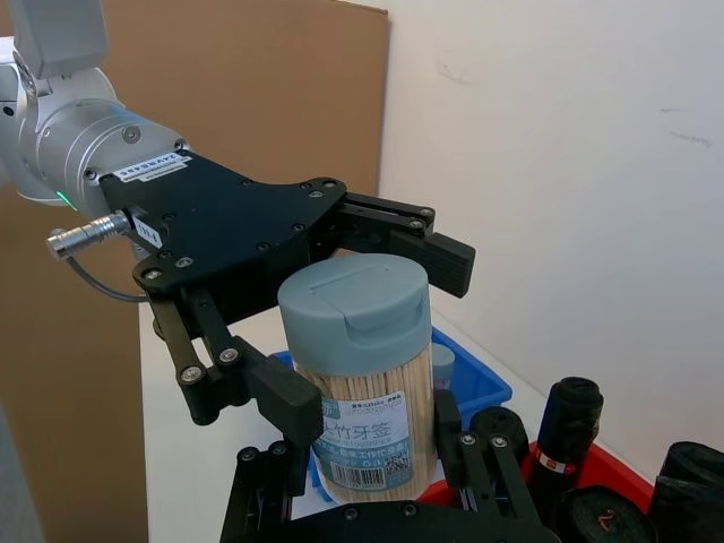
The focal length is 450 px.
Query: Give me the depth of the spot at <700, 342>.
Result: about 0.416m
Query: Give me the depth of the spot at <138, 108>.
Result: about 0.708m
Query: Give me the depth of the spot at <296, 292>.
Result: about 0.133m
